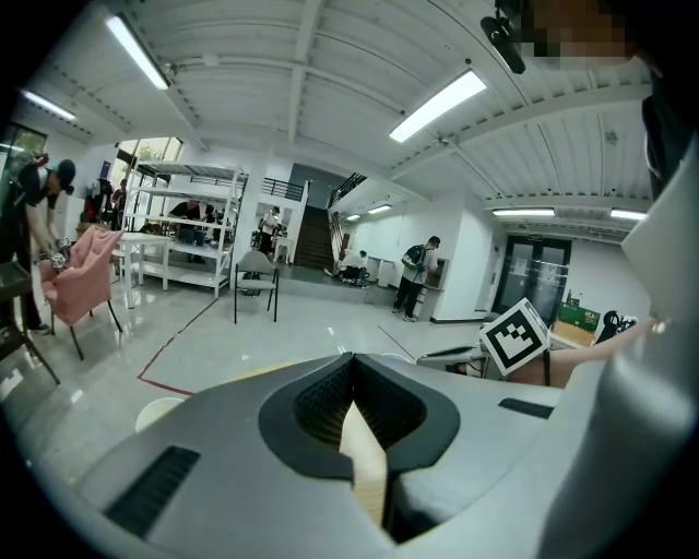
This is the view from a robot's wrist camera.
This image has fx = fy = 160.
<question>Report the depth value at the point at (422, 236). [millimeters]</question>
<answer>3916 millimeters</answer>
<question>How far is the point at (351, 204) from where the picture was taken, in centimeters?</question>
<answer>559.4 centimeters</answer>
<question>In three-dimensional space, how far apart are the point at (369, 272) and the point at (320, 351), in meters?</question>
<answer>3.815 meters</answer>
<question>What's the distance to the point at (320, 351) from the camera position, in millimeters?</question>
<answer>1639 millimeters</answer>
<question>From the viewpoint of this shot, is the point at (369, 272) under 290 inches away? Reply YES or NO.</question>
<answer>YES</answer>
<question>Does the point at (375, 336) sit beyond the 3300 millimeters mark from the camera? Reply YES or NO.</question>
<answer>NO</answer>
